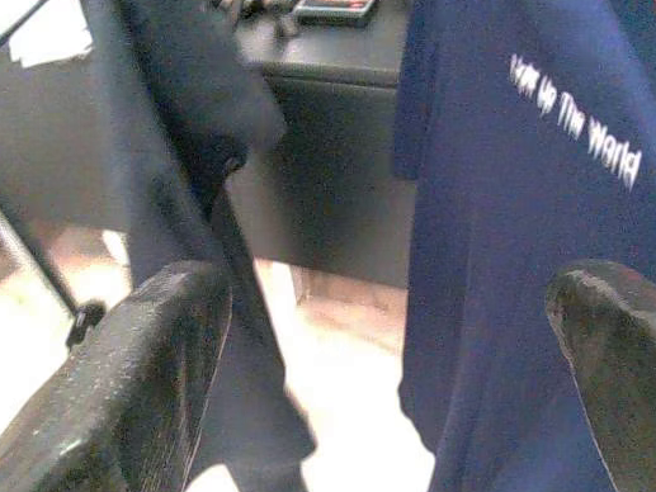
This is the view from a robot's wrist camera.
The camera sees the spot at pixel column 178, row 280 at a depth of 87 mm.
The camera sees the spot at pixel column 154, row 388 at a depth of 67 mm.
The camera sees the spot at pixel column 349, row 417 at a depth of 841 mm.
